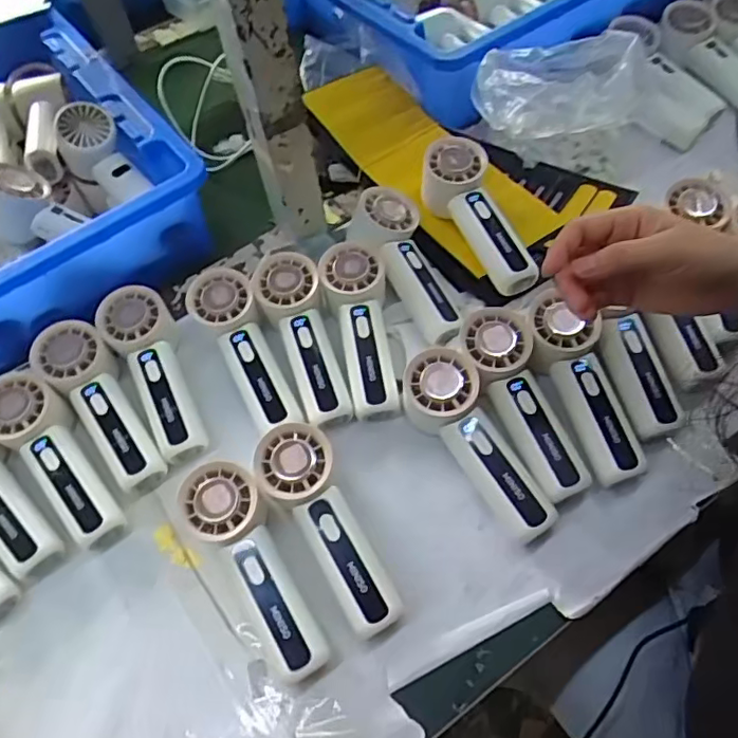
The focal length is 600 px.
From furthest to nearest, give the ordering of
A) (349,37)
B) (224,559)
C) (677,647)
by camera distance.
(349,37) > (677,647) > (224,559)

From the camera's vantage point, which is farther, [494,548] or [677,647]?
[677,647]

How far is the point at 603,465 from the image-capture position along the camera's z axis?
468mm

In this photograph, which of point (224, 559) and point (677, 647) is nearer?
point (224, 559)

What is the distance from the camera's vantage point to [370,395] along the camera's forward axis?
491 millimetres

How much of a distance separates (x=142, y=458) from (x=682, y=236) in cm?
41.5

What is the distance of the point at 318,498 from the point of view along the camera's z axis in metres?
0.438

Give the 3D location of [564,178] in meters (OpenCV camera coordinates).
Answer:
(0.212, -0.207, 0.654)

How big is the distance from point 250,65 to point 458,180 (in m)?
0.216

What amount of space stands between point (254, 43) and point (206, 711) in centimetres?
47.3

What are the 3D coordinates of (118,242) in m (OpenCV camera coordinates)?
(-0.228, -0.115, 0.549)

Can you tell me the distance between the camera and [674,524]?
0.467 m

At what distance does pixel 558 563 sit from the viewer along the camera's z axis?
446 mm

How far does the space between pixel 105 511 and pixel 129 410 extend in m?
0.085

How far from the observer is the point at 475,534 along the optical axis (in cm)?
46.0

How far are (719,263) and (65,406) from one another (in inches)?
19.37

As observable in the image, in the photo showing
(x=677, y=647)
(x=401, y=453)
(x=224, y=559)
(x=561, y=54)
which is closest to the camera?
(x=224, y=559)

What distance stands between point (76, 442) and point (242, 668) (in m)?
0.223

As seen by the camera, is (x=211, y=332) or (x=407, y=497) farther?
(x=211, y=332)

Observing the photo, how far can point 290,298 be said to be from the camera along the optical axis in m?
0.524

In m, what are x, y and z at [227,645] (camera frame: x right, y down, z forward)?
(-0.099, 0.195, 0.424)

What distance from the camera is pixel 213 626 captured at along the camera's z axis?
43.0 cm

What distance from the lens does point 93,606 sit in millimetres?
434
